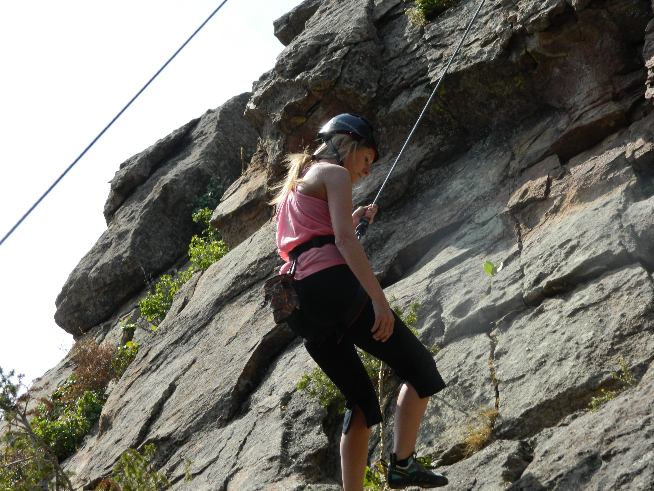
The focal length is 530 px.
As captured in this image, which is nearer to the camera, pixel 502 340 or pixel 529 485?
pixel 529 485

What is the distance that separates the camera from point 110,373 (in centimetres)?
1060

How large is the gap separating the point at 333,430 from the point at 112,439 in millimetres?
3625

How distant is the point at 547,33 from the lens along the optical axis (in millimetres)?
5984

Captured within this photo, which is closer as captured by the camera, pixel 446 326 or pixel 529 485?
pixel 529 485

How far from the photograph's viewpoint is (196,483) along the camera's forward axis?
203 inches

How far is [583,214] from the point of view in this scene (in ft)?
16.0

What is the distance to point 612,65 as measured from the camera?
225 inches

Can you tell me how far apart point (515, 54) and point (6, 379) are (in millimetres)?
6594

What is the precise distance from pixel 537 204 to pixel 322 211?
129 inches

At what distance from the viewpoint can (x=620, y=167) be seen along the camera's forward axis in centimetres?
502

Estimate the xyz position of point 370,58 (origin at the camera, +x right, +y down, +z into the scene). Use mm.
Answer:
(663, -2875, 8109)

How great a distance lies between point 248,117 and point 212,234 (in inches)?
126

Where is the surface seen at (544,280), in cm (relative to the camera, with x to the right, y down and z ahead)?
(186, 30, 451)

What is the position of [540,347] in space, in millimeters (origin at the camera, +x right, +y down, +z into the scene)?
(1645, 786, 4062)

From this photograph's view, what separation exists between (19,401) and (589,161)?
6280 millimetres

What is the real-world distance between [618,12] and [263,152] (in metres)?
6.67

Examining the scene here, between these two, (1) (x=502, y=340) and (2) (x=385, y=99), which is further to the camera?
(2) (x=385, y=99)

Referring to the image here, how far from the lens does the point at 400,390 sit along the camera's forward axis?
10.5 ft

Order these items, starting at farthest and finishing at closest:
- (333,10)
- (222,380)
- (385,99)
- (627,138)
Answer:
(333,10), (385,99), (222,380), (627,138)

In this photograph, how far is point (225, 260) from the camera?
9023 millimetres

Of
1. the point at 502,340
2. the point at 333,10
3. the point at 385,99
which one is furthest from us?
the point at 333,10

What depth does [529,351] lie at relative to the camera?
4105 millimetres
